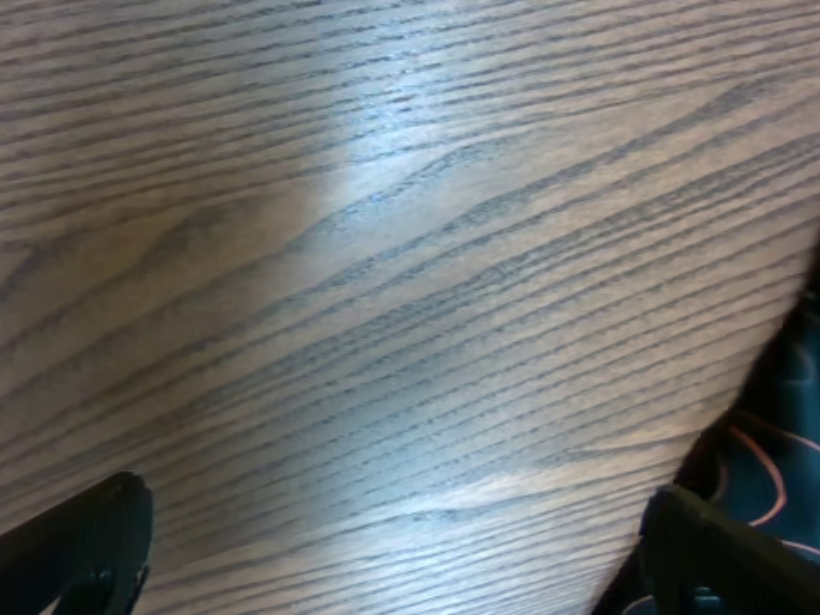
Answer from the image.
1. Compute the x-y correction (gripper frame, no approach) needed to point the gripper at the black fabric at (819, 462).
Right by 16.2 centimeters; down by 7.4 centimeters
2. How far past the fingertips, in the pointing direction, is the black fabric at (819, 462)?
9.4 centimeters
